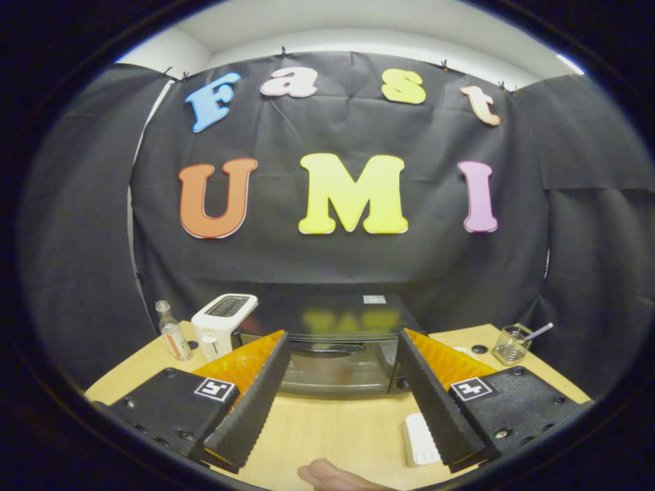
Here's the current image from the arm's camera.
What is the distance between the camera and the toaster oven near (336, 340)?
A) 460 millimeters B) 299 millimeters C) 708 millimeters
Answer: B
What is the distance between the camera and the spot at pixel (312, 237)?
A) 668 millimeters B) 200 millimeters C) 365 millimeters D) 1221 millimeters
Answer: A
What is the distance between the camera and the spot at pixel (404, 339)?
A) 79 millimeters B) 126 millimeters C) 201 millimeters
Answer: B
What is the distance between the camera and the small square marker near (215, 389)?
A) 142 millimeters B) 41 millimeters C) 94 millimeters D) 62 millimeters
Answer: D
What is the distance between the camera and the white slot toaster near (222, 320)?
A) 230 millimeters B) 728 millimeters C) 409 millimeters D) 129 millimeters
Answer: C
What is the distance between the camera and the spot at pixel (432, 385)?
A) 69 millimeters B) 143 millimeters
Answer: A
